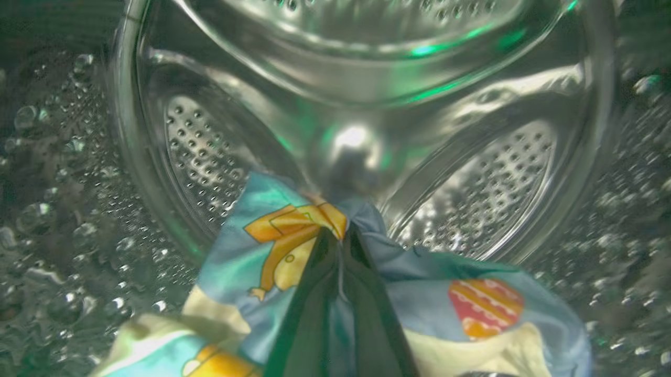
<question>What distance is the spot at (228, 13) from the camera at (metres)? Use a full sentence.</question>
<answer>The range from the camera to the spot at (228, 13) is 0.220 metres.</answer>
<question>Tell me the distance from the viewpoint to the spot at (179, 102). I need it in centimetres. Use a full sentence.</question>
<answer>The camera sees the spot at (179, 102) at a depth of 25.5 centimetres.</answer>
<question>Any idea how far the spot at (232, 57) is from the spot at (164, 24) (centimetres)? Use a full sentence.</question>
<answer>The Euclidean distance from the spot at (232, 57) to the spot at (164, 24) measures 6.2 centimetres.</answer>
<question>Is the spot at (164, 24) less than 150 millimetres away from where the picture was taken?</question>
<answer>No.</answer>
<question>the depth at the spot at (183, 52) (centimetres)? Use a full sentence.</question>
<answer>The distance between the lens and the spot at (183, 52) is 23.8 centimetres.</answer>
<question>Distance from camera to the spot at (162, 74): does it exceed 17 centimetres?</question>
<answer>Yes.</answer>
